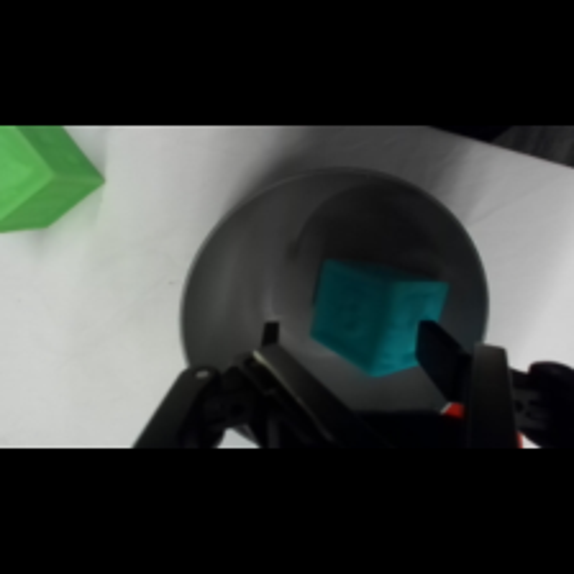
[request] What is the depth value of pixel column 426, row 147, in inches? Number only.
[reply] 8.4
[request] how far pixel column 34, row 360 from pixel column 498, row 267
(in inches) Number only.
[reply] 14.3
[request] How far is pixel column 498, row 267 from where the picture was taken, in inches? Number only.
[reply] 9.3
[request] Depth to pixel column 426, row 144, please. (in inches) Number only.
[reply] 8.3
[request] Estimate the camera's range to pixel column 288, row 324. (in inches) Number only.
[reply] 9.4
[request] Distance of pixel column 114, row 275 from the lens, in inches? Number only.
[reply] 8.9
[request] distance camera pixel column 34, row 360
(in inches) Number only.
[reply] 9.4
